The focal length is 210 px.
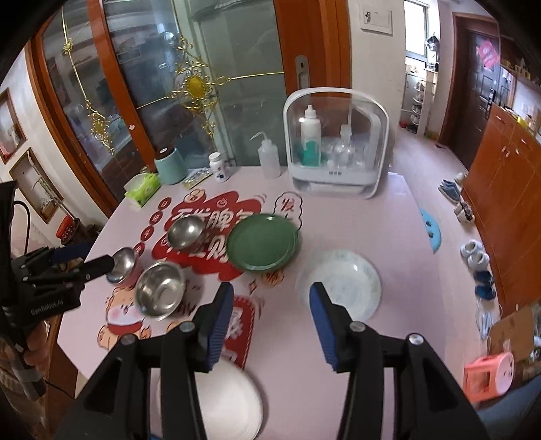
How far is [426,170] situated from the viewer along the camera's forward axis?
5.576ft

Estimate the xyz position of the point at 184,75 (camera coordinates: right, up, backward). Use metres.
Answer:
(-0.287, 0.519, -0.490)

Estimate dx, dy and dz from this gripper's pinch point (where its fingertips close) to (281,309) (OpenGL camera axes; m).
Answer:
(0.020, -0.121, -0.278)

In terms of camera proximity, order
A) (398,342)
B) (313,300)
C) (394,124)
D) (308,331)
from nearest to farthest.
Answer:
(398,342) → (313,300) → (308,331) → (394,124)

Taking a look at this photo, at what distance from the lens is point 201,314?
86 millimetres

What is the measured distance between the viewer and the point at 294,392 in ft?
0.975

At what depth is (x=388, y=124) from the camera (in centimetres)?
36.4

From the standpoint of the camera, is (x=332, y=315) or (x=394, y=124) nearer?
(x=332, y=315)

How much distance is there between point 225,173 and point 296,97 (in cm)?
36.9

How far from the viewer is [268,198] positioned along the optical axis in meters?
0.609

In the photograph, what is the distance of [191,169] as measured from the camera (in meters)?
0.821

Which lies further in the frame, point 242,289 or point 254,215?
point 254,215

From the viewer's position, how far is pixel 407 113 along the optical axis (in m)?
2.162

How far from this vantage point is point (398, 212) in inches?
20.18

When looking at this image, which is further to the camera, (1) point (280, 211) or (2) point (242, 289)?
(1) point (280, 211)

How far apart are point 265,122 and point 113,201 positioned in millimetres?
1275

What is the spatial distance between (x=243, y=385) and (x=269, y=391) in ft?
0.165

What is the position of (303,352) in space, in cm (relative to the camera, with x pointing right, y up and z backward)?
(6.0, -22.9, -34.4)

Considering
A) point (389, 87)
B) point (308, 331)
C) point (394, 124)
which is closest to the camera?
point (308, 331)

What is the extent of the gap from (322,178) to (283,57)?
0.373m

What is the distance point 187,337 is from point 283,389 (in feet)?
1.138

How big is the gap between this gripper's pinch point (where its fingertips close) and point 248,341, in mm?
307

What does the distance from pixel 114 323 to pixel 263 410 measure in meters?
0.450

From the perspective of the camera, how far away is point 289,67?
0.447 meters

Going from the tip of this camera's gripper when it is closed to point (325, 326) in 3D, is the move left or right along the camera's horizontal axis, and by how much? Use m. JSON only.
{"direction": "right", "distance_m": 0.023}

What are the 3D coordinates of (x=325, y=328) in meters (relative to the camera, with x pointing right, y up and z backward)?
(0.024, -0.043, -0.085)

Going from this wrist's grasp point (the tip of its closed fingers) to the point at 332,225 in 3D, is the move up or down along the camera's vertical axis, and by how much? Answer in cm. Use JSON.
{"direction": "up", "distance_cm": 5.4}
